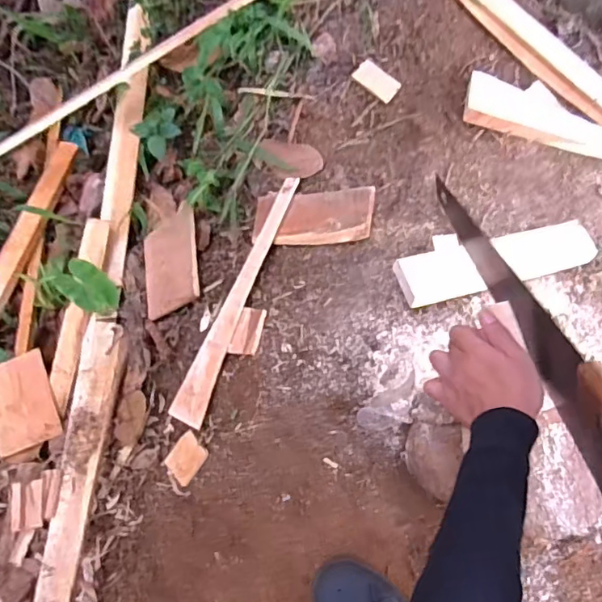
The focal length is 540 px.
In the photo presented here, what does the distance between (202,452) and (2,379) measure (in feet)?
1.333

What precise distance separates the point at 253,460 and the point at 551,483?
38.2 centimetres

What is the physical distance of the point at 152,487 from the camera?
79.1 centimetres

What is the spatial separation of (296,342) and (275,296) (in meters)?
0.089

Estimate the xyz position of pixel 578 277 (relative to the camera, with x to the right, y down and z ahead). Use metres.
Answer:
(0.411, -0.032, 0.754)

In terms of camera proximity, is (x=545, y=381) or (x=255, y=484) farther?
(x=255, y=484)

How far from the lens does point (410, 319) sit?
737 millimetres

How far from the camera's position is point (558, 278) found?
75.2 centimetres

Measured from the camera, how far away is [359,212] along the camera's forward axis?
31.64 inches

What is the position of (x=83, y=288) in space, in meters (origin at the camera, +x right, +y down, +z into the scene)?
(-0.345, -0.008, 0.948)

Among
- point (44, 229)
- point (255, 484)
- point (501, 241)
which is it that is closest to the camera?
point (255, 484)

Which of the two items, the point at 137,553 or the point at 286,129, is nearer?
the point at 137,553

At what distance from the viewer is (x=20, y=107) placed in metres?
1.314

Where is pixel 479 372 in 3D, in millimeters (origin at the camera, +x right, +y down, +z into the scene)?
(172, 69, 488)

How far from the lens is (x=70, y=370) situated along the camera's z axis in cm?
94.0

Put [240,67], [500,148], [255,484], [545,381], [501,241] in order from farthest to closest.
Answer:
[240,67]
[500,148]
[501,241]
[255,484]
[545,381]

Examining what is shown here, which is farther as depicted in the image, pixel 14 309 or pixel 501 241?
pixel 14 309

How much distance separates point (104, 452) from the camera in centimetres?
83.6

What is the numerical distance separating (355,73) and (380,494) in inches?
25.74

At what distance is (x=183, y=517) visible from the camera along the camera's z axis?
0.728 metres

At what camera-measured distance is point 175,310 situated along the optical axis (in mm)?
891

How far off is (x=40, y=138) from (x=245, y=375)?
0.778 metres

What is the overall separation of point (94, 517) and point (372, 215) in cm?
61.2
